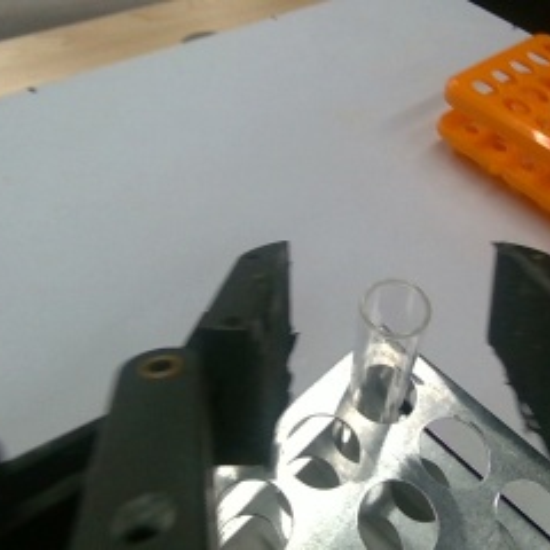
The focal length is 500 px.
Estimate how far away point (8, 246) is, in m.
0.234
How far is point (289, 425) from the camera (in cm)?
12.5
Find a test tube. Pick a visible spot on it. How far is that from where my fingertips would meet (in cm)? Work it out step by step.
Where the fingertips would meet: at (385, 283), depth ≈ 11.2 cm
Test tube: at (393, 312), depth ≈ 10.8 cm
Forward = object depth - fingertip depth = 10.8 - 11.2 = -0.4 cm
Right of the fingertips ≈ 0.1 cm
Down from the fingertips ≈ 0.6 cm
Straight-line distance = √(forward² + right² + down²) = √((-0.4)² + 0.1² + 0.6²) = 0.7 cm
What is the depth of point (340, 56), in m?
0.392
